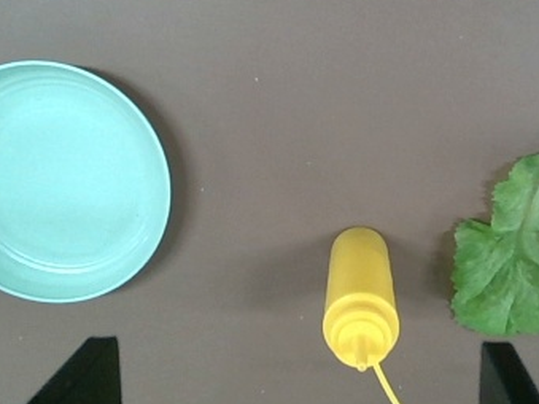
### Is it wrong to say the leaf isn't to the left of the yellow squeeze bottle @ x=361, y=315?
no

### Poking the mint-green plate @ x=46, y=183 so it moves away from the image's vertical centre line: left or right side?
right

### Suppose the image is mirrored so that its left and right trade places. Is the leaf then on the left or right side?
left

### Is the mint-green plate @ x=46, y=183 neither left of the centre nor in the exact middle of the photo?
no

